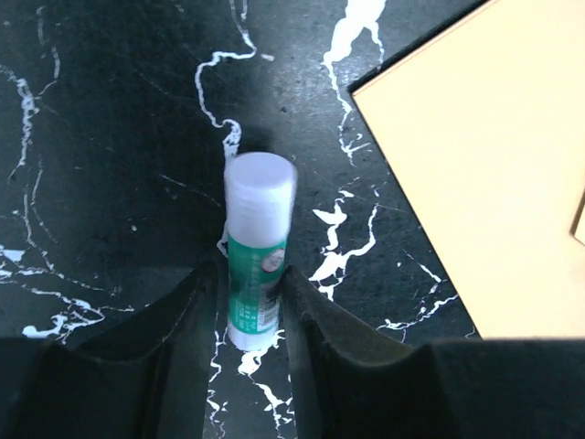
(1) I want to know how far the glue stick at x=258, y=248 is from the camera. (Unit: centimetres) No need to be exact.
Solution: 12 centimetres.
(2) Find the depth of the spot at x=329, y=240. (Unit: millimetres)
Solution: 157 millimetres.
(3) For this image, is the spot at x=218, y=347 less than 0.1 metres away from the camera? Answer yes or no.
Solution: No.
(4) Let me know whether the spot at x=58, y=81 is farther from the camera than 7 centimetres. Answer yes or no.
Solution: Yes.
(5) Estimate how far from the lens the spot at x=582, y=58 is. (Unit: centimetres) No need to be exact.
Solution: 13 centimetres.
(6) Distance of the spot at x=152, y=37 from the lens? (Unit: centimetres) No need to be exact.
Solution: 10 centimetres.
